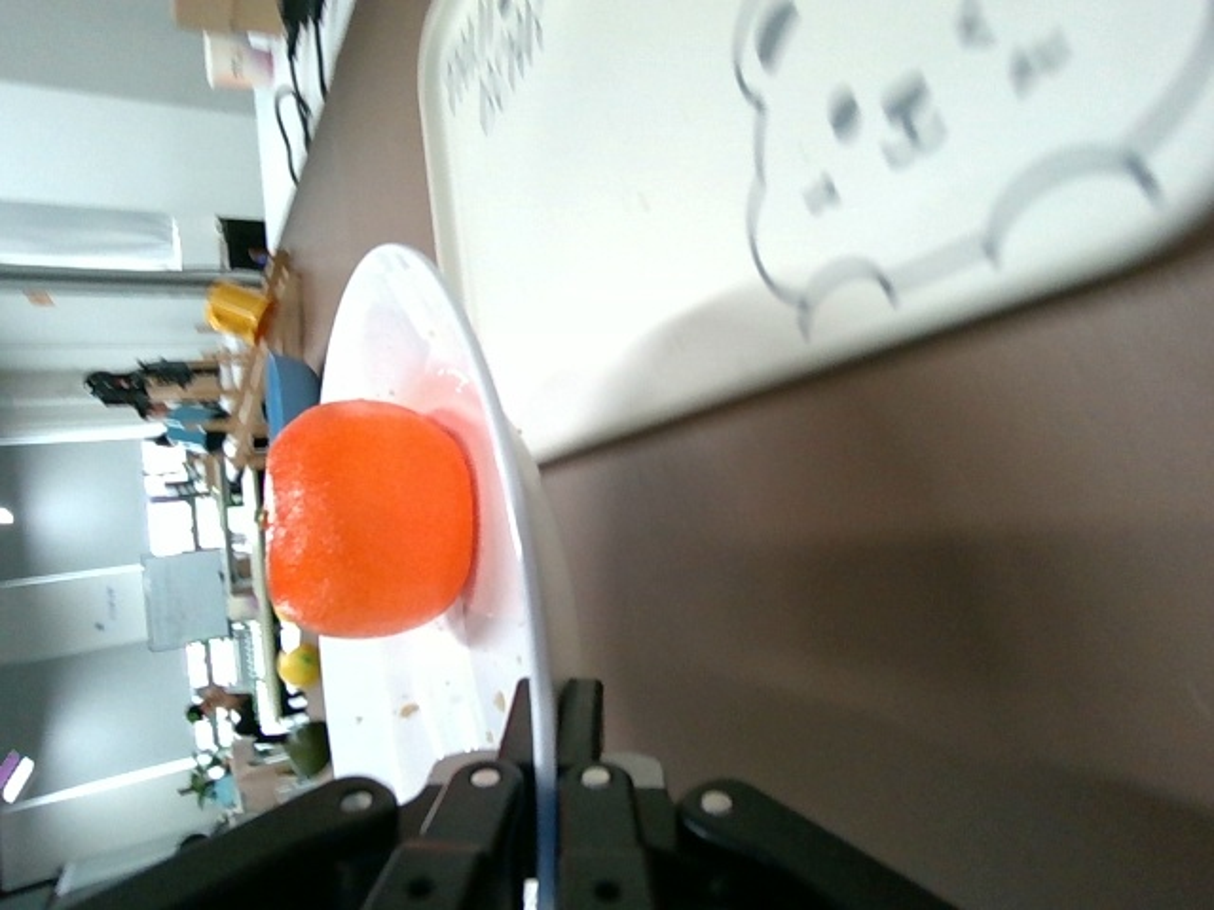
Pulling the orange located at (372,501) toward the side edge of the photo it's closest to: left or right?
left
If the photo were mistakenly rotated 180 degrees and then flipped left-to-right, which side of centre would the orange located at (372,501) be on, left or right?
left
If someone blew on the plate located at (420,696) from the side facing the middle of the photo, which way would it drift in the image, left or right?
left
